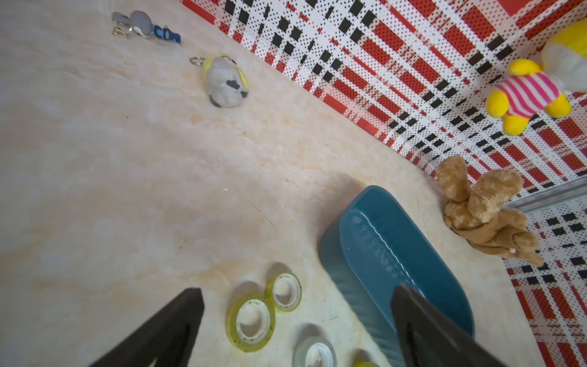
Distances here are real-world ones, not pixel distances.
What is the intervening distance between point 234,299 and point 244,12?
503 millimetres

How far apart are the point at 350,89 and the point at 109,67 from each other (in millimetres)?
469

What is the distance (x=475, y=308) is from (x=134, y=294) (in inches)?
23.91

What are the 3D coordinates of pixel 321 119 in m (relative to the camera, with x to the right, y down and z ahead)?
(0.060, -0.133, 0.470)

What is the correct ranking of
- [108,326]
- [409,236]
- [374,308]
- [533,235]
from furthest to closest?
[533,235] > [409,236] > [374,308] > [108,326]

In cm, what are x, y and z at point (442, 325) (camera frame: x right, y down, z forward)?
(5.0, 4.5, 6.9)

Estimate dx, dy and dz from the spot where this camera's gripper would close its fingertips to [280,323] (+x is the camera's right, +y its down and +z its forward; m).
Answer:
(-0.018, 0.101, 0.140)

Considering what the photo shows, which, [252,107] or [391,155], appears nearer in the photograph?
[252,107]

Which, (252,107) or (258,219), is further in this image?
(252,107)

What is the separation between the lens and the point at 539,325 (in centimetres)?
55.6

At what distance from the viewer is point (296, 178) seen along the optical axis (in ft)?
1.13

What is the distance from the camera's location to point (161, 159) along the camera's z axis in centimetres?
24.9

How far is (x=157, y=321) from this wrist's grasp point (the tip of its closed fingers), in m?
0.05

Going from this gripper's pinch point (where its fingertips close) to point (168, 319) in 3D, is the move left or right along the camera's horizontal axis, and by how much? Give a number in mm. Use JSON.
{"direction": "left", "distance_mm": 46}

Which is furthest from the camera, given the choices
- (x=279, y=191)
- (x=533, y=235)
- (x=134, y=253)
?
(x=533, y=235)

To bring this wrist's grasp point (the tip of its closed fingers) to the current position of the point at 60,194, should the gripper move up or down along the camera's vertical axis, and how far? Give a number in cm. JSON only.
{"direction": "up", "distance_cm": 3.9}

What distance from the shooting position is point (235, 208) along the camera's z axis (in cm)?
26.9

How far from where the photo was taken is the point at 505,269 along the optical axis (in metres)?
0.59

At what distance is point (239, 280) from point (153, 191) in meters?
0.13

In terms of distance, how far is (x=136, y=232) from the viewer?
205 millimetres

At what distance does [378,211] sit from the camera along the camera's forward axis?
1.198 feet

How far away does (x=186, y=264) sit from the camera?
21.5 cm

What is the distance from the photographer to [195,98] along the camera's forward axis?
315mm

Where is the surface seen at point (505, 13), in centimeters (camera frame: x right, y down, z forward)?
(37.6, -28.0, 36.7)

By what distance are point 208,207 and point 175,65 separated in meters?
0.23

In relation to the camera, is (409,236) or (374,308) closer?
(374,308)

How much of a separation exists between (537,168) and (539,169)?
11 mm
